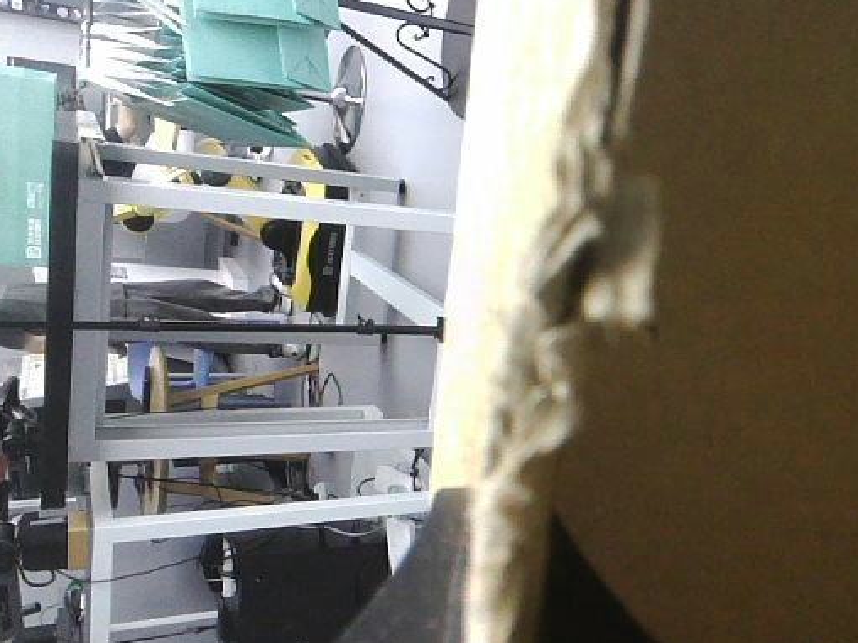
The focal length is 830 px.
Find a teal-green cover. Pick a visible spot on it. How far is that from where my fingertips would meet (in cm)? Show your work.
Where the fingertips would meet: pixel (502, 543), depth ≈ 12.0 cm
Teal-green cover: pixel (4, 103), depth ≈ 182.5 cm
Ahead = object depth - fingertip depth = 182.5 - 12.0 = 170.5 cm
Right of the fingertips ≈ -105.4 cm
Down from the fingertips ≈ -51.1 cm
Distance = √(ahead² + right² + down²) = √(170.5² + (-105.4)² + (-51.1)²) = 206.9 cm
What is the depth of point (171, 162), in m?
2.634
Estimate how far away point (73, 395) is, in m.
1.723
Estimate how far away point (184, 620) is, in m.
2.674
